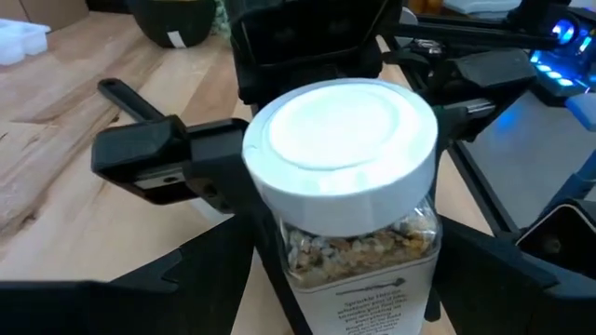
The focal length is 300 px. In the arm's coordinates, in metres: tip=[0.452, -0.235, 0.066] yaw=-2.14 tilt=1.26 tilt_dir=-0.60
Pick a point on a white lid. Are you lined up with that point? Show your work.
White lid: at (338, 145)
Where the gripper would land, going straight down: (310, 305)
Gap right in the image ~ -0.006 m (measured parallel to the ground, though from here the point appears right of the landing spot)
Gap up in the image ~ -0.022 m (measured parallel to the ground, though from here the point appears above the landing spot)
Image right, in the arm's axes = (cos(yaw), sin(yaw)) = (cos(-2.14), sin(-2.14)) = (-0.539, -0.842)
Image up, in the arm's axes = (-sin(yaw), cos(yaw)) = (0.842, -0.539)
Move = gap right * image right + gap up * image up = -0.006 * (-0.539, -0.842) + (-0.022) * (0.842, -0.539) = (-0.015, 0.017) m
New position = tip + move = (0.452, -0.235) + (-0.015, 0.017) = (0.437, -0.218) m
Length of the move = sqrt((-0.015)**2 + 0.017**2) = 0.023 m
Lined up (within 0.02 m)? 0.023 >= 0.02, so no
